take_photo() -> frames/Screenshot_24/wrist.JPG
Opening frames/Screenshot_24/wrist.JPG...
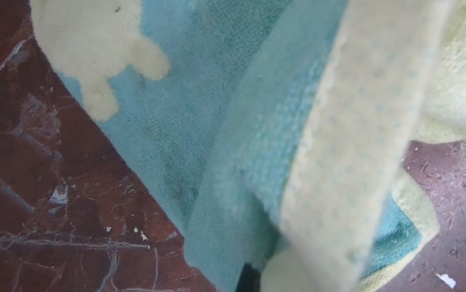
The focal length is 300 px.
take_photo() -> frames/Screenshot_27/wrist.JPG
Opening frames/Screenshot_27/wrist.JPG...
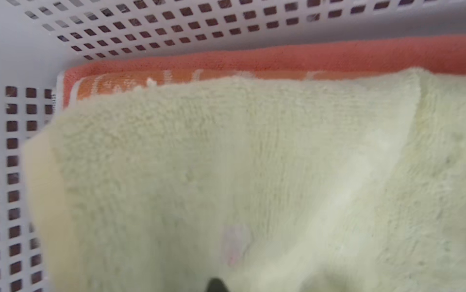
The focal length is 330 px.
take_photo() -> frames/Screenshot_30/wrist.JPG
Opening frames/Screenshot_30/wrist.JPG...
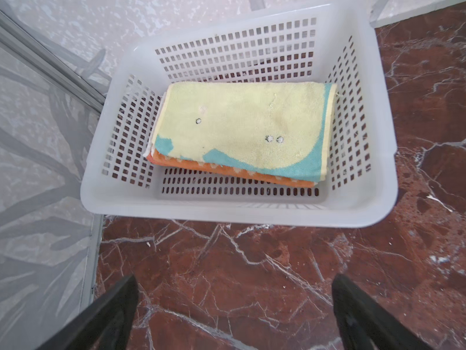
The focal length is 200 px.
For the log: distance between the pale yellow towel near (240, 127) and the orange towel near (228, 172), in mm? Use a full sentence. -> In the real scene, the pale yellow towel near (240, 127) and the orange towel near (228, 172) are separated by 66 millimetres, point to point.
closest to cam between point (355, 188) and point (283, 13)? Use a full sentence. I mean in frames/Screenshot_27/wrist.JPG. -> Between point (355, 188) and point (283, 13), the one more in the foreground is point (355, 188).
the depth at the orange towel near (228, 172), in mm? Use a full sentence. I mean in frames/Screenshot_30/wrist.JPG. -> Looking through the camera, the orange towel near (228, 172) is about 298 millimetres away.
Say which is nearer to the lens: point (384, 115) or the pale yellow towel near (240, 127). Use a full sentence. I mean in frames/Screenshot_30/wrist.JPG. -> Of point (384, 115) and the pale yellow towel near (240, 127), the one in front from the camera's view is point (384, 115).
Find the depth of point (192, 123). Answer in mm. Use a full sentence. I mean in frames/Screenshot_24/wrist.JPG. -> Point (192, 123) is at a depth of 138 millimetres.
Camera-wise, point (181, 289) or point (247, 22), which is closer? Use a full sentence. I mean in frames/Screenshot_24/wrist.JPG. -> Depth-wise, of point (181, 289) and point (247, 22), the nearer is point (247, 22).
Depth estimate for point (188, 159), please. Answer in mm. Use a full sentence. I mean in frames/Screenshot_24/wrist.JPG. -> The camera sees point (188, 159) at a depth of 142 millimetres.
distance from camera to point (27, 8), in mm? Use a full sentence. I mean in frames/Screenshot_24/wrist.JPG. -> The z-distance from the camera to point (27, 8) is 180 millimetres.
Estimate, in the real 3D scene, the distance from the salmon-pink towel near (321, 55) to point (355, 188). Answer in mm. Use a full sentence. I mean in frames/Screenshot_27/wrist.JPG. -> The Euclidean distance from the salmon-pink towel near (321, 55) to point (355, 188) measures 74 millimetres.
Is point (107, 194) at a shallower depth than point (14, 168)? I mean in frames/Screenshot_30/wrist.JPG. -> Yes.
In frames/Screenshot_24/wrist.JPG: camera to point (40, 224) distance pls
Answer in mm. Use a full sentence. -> From the lens, point (40, 224) is about 193 millimetres away.
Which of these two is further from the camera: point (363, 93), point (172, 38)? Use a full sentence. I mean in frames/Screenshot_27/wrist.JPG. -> Of point (363, 93) and point (172, 38), the more distant from the viewpoint is point (172, 38).
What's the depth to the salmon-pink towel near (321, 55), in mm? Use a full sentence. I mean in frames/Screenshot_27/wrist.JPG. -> Relative to the camera, the salmon-pink towel near (321, 55) sits at a depth of 186 millimetres.
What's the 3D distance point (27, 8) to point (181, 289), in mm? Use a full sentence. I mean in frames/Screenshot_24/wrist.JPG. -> A string stretched from point (27, 8) to point (181, 289) would measure 173 millimetres.
